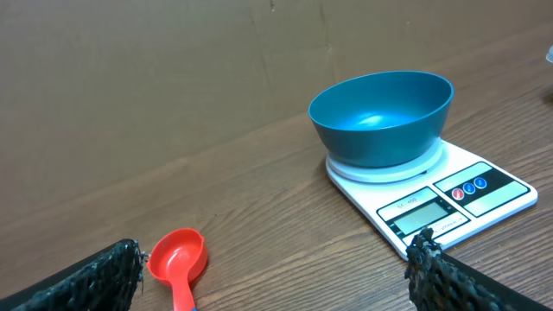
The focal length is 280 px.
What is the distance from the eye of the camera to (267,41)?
560mm

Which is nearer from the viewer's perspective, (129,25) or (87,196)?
(129,25)

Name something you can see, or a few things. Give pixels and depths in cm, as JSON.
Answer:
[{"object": "brown cardboard wall", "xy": [173, 78], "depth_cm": 54.1}, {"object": "white scale", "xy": [445, 194], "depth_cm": 29.3}, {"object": "blue bowl", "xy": [381, 116], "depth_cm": 41.7}, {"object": "red scoop", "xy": [177, 258], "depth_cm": 33.2}]

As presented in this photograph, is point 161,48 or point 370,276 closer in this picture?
point 370,276

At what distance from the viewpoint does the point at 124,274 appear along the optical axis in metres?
0.087

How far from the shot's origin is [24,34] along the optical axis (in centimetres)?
45.5

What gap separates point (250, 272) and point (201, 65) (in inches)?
15.96

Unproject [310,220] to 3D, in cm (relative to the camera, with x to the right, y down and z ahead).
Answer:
(4.0, 7.8, 34.2)

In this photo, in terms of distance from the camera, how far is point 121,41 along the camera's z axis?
493mm

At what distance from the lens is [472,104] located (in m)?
0.466

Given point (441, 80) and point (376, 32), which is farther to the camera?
point (376, 32)

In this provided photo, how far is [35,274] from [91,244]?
0.247 feet

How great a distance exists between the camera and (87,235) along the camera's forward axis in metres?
0.448

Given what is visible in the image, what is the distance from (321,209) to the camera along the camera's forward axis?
353mm

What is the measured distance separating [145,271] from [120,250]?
30.4 cm

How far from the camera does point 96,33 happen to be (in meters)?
0.478

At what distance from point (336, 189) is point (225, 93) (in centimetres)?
32.5

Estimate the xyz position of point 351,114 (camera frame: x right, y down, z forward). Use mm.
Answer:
(110, -63, 423)
